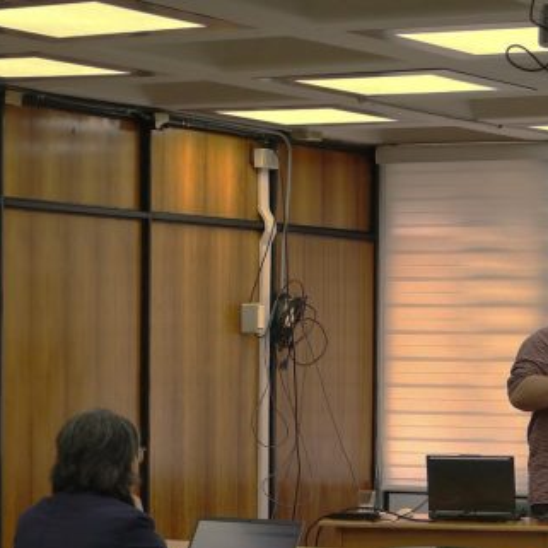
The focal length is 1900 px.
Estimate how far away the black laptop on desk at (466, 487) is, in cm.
816.4
